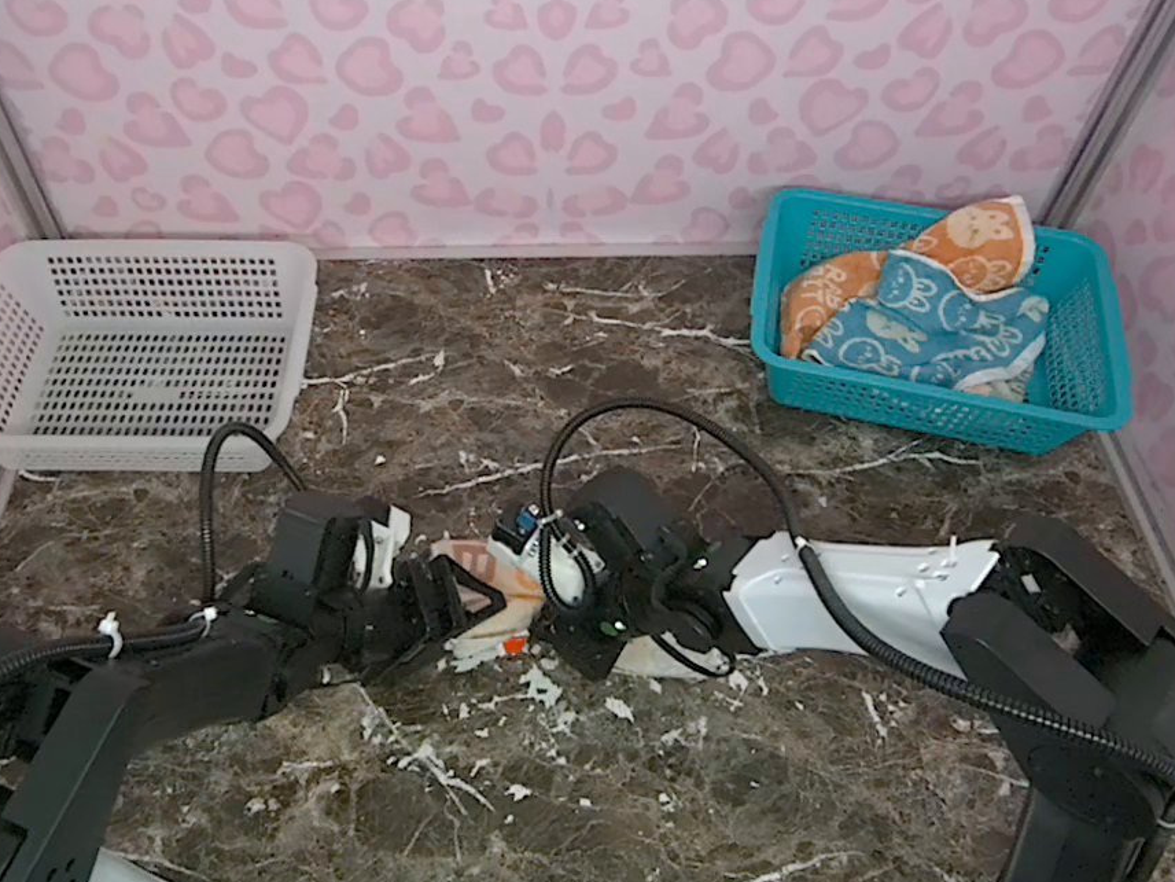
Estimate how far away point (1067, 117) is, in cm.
113.0
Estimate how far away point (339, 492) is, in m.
1.021
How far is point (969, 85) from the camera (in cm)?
109.9
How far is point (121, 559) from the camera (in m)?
0.980
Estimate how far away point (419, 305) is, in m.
1.188
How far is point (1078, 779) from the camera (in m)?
0.490
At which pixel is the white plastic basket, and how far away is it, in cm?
(52, 355), 112.7 cm
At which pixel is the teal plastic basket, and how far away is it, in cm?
(1083, 379), 101.8 cm
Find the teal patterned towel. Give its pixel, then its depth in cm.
(918, 320), 111.0 cm
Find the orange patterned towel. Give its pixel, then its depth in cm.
(980, 246), 109.3 cm
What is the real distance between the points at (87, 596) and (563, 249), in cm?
65.5
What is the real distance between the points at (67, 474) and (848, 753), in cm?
78.2
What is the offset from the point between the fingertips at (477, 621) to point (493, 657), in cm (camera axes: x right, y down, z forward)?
1.4, 3.5, 1.4
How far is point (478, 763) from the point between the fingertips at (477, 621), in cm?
11.4
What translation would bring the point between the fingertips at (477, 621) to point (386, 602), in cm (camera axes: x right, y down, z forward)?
-7.0, -3.8, -8.3
